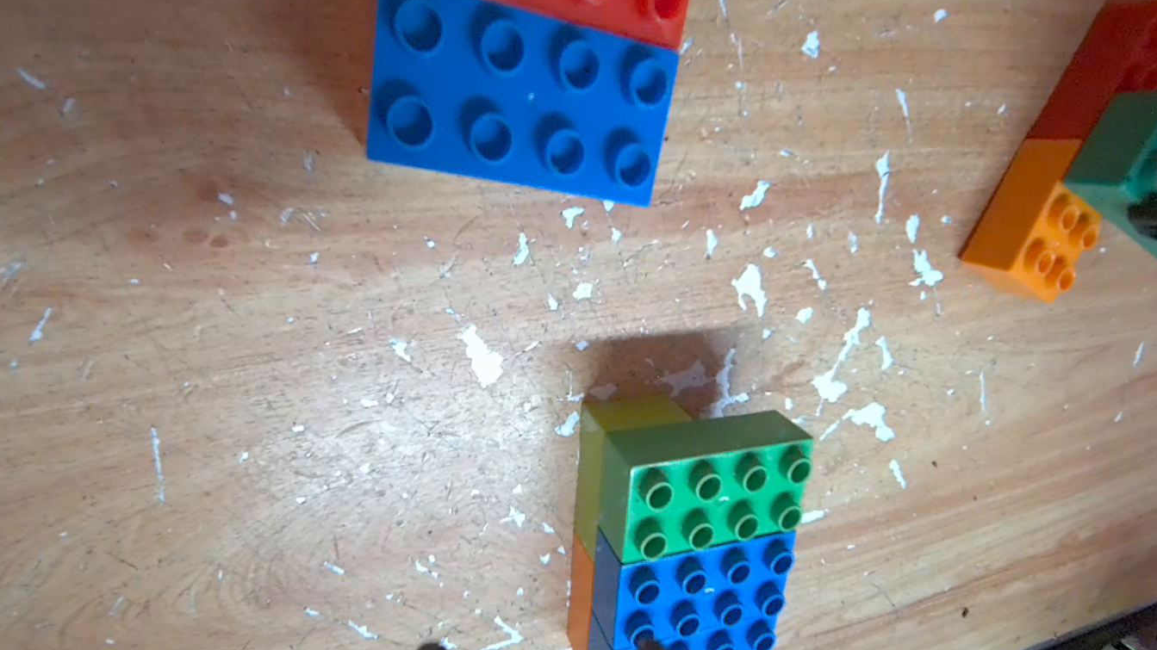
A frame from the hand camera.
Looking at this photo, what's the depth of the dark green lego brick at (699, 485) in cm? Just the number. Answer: 16.6
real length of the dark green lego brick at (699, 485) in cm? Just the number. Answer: 6.5
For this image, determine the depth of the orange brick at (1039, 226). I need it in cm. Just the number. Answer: 21.2
